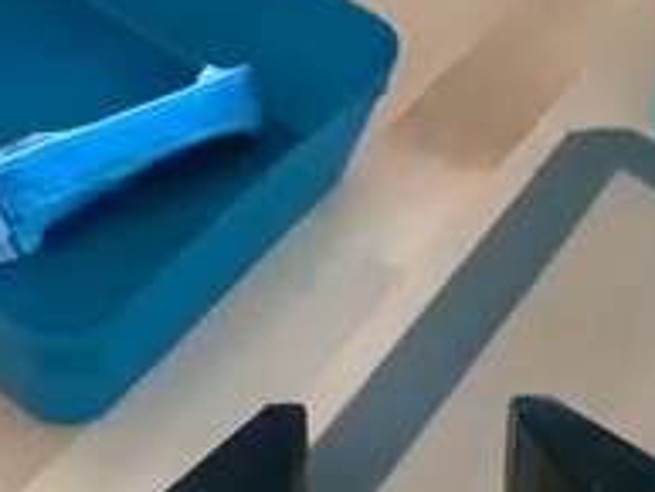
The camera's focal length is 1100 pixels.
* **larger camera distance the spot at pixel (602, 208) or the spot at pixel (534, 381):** spot at pixel (602, 208)
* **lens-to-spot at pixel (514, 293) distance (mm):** 426
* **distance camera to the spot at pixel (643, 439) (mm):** 394
